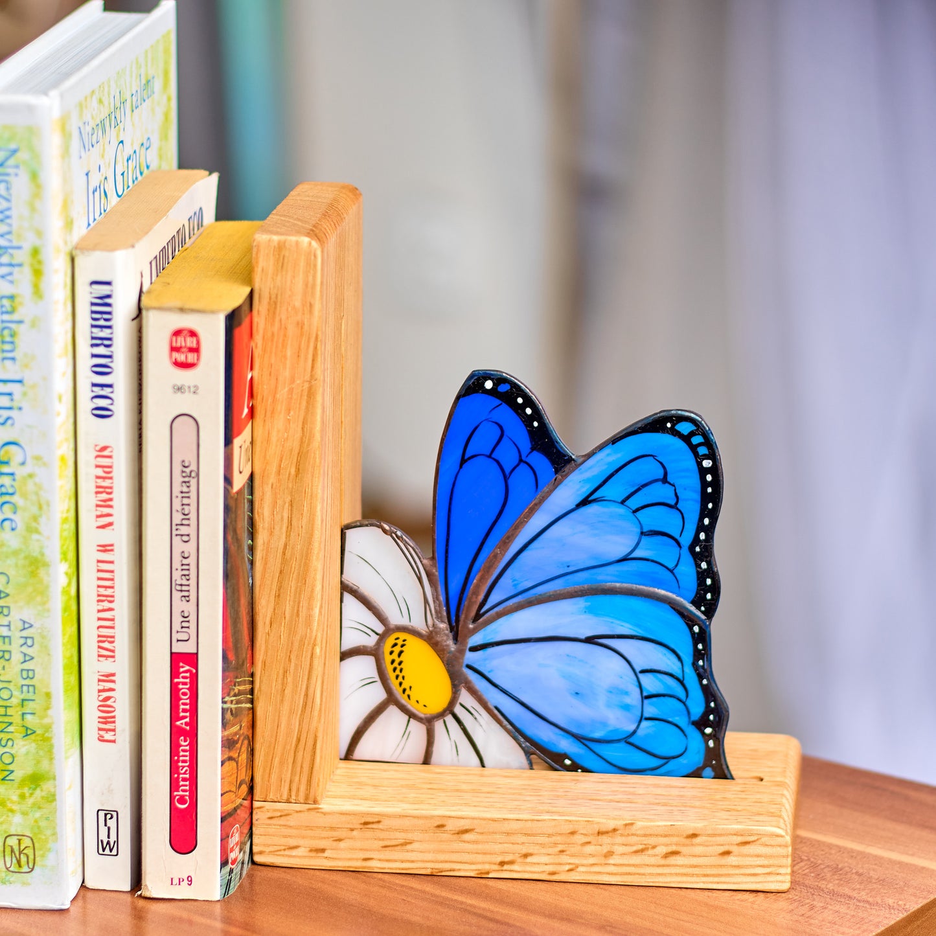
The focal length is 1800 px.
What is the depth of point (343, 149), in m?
0.66
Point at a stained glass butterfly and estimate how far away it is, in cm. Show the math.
Location: (542, 601)
Edges: (342, 750), (719, 469)
Span in pixels = sqrt((719 - 342)**2 + (750 - 469)**2) = 470 px
Real span ~ 13.7 cm
Depth = focal length * real span / span in pixels = 1800 * 13.7 / 470 = 52.5 cm
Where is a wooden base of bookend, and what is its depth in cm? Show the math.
Location: (549, 822)
Edges: (254, 826), (789, 822)
Span in pixels = sqrt((789 - 254)**2 + (826 - 822)**2) = 535 px
Real span ~ 15.4 cm
Depth = focal length * real span / span in pixels = 1800 * 15.4 / 535 = 51.8 cm
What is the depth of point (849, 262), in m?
0.64
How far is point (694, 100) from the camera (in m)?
0.64
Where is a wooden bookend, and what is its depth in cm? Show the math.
Location: (310, 656)
Edges: (254, 246), (591, 881)
Span in pixels = sqrt((591 - 254)**2 + (881 - 246)**2) = 719 px
Real span ~ 20.5 cm
Depth = focal length * real span / span in pixels = 1800 * 20.5 / 719 = 51.3 cm
